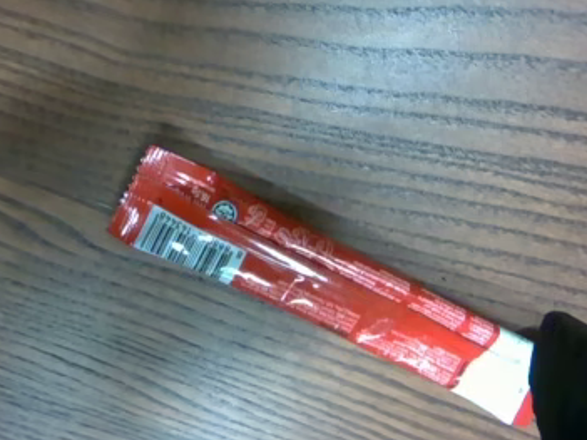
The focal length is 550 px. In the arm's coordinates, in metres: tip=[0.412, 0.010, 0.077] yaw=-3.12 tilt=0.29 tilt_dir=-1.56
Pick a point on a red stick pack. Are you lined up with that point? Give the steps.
Red stick pack: at (189, 218)
Going straight down, the gripper lands at: (230, 222)
Gap right in the picture ≈ -0.013 m
Gap up in the picture ≈ 0.000 m
Picture right, in the arm's axes = (cos(yaw), sin(yaw)) = (cos(-3.12), sin(-3.12)) = (-1.000, -0.022)
Picture up, in the arm's axes = (-sin(yaw), cos(yaw)) = (0.022, -1.000)
Move = gap right × picture right + gap up × picture up = -0.013 × (-1.000, -0.022) + 0.000 × (0.022, -1.000) = (0.013, 0.000) m
Target = tip + move = (0.412, 0.010) + (0.013, 0.000) = (0.425, 0.010) m
Distance to move = √(0.013² + 0.000²) = 0.013 m
Lined up (within 0.02 m)? 0.013 < 0.02, so yes
